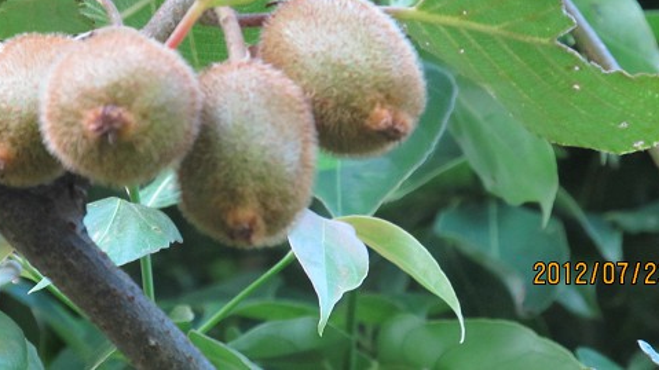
Query: How far off is the kiwifruit near (249,156) from the large green leaf near (538,61)? (Unit: metres) Round it.
Result: Approx. 0.11 m
Query: What's the camera depth reading for the kiwifruit near (249,156)? (Unit: metres) Round it.
Result: Approx. 0.42 m
Query: Whats the length of the kiwifruit near (249,156)
(Unit: metres) Round it.
Result: Approx. 0.04 m
Query: Report the depth value at the cluster of kiwifruit near (202,114). (Unit: metres) Round it.
Result: Approx. 0.43 m
